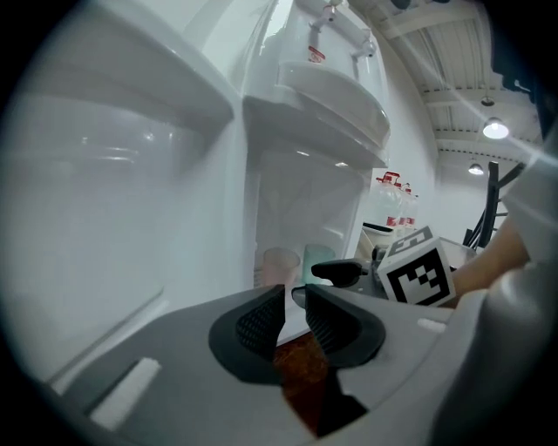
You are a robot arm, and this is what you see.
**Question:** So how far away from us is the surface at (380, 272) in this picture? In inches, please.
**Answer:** 3.9 inches

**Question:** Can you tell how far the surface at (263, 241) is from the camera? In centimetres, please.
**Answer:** 37.1 centimetres

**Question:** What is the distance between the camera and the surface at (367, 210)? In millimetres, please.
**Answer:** 806 millimetres

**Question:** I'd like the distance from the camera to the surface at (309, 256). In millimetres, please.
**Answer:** 320 millimetres

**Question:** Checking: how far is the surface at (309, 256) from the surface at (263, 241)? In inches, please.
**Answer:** 5.3 inches

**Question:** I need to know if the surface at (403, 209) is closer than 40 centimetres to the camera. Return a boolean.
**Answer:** false

